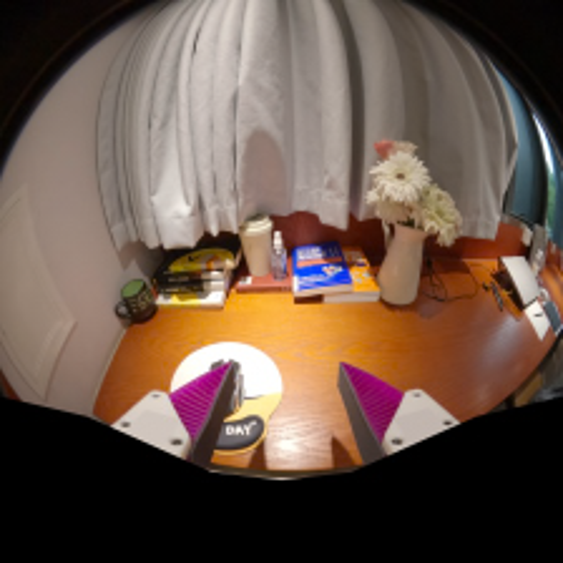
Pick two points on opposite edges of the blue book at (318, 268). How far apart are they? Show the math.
Physical span ≈ 13.5 cm
Edges: (296, 271), (346, 266)
Span in pixels = sqrt((346 - 296)^2 + (271 - 266)^2) = 50 px
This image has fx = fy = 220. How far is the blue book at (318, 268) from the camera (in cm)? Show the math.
Distance from the camera = focal length * physical span / span in pixels = 220 * 13.5 / 50 = 59.4 cm
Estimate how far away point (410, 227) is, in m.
0.404
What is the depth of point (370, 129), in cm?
38.2
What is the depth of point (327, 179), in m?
0.436
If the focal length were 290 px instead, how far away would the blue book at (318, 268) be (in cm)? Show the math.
Distance from the camera = focal length * physical span / span in pixels = 290 * 13.5 / 50 = 78.3 cm
